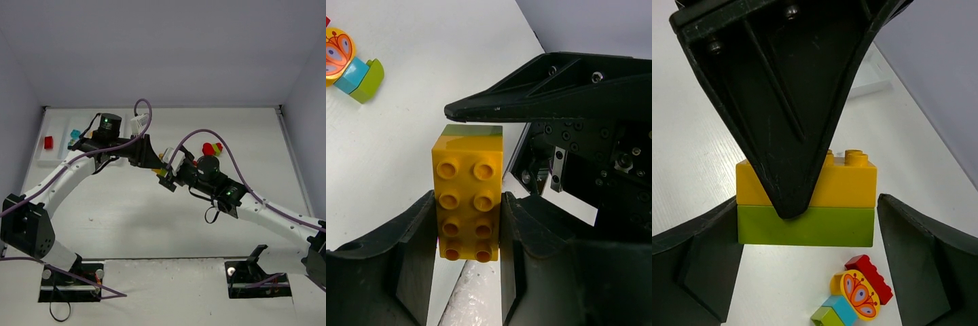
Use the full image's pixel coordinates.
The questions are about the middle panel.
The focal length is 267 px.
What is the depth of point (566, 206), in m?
0.653
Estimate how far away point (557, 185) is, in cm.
20.0
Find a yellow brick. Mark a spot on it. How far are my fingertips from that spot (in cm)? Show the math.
Where the fingertips would meet: at (465, 197), depth ≈ 14.9 cm
Yellow brick: at (467, 184), depth ≈ 12.1 cm
Ahead = object depth − fingertip depth = 12.1 − 14.9 = -2.8 cm
Right of the fingertips ≈ 0.1 cm
Down from the fingertips ≈ -0.9 cm
Straight-line distance = √(ahead² + right² + down²) = √((-2.8)² + 0.1² + (-0.9)²) = 2.9 cm
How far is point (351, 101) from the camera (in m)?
0.324
